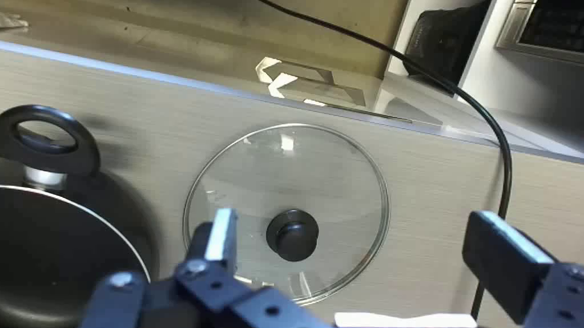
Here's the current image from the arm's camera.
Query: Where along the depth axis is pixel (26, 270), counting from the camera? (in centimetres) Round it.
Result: 47
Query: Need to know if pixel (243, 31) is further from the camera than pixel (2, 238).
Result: Yes.
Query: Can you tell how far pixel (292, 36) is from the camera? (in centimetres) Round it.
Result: 108
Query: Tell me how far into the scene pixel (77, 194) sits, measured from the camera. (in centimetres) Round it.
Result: 36
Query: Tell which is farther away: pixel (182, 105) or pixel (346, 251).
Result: pixel (346, 251)
